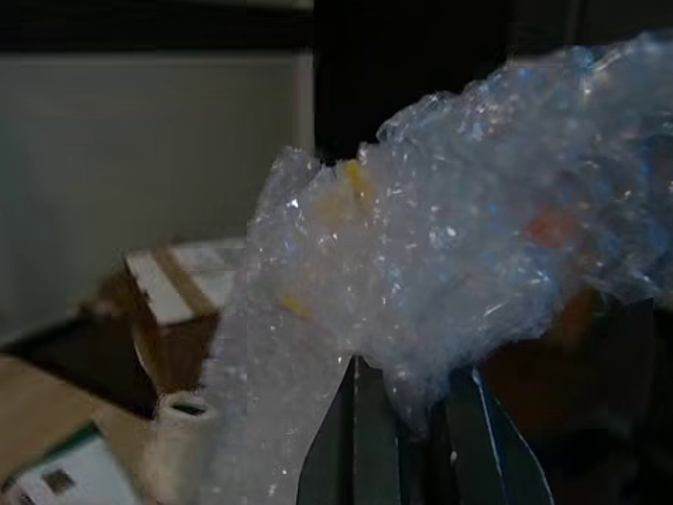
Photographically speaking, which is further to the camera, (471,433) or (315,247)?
(315,247)

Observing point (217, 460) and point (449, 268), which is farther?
point (217, 460)

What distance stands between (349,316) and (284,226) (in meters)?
0.036

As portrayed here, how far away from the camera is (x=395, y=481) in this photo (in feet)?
0.232

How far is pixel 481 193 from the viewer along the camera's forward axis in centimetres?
9.6

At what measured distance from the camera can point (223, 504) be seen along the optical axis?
5.29 inches

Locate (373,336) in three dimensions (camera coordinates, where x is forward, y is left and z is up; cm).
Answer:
(9.3, -0.6, -1.4)

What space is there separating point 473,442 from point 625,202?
0.048 meters

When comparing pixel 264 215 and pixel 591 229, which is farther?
pixel 264 215

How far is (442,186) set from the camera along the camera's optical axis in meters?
0.100

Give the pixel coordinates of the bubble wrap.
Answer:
[479,243]

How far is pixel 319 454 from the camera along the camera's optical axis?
0.078 m

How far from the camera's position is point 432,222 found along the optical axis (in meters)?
0.097

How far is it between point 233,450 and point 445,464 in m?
0.077

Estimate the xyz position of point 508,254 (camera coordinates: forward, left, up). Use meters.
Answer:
(0.091, -0.028, 0.000)

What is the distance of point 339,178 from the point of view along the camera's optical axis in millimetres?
119

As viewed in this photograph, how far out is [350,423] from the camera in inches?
3.17
